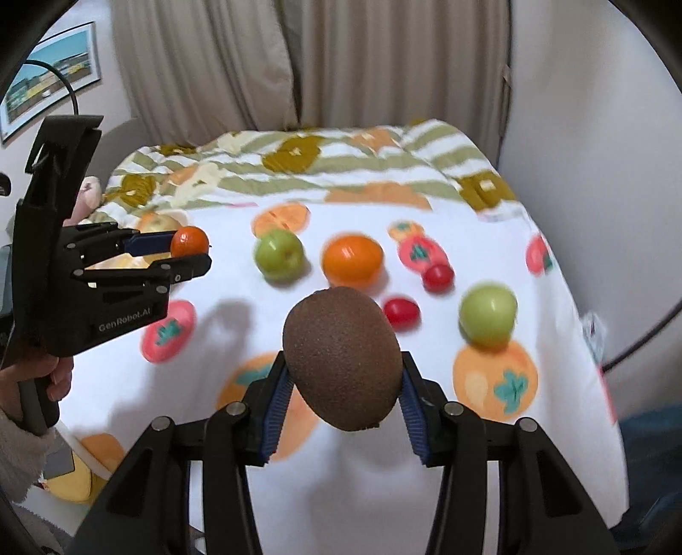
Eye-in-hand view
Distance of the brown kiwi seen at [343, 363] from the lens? Estimated at 92 millimetres.
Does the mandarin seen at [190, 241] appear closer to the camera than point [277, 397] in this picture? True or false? false
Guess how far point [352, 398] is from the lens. Depth: 89 millimetres.
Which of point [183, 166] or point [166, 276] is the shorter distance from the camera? It looks like point [166, 276] is nearer.
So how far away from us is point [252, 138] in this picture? Somewhere near 1040 millimetres.
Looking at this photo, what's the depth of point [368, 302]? About 109 millimetres from the camera.
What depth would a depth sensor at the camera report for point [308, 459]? Approximately 165 millimetres.
